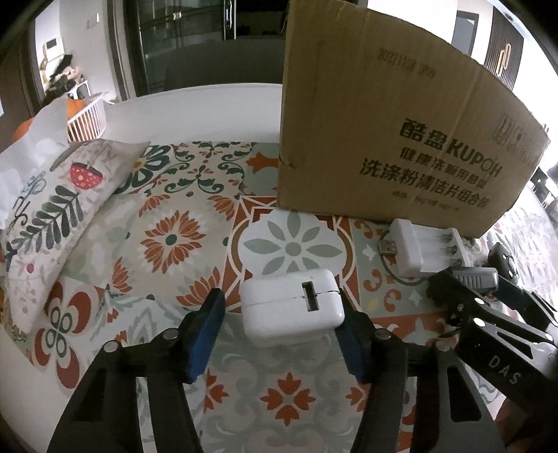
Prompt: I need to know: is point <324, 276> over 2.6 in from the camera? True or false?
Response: true

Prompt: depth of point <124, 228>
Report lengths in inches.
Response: roughly 6.1 in

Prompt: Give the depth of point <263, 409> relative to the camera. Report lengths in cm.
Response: roughly 8.6 cm

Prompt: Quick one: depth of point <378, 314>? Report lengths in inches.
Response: roughly 4.9 in

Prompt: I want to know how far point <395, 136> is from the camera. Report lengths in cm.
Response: roughly 10.5 cm

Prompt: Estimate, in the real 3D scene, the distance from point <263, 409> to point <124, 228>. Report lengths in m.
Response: roughly 0.174 m

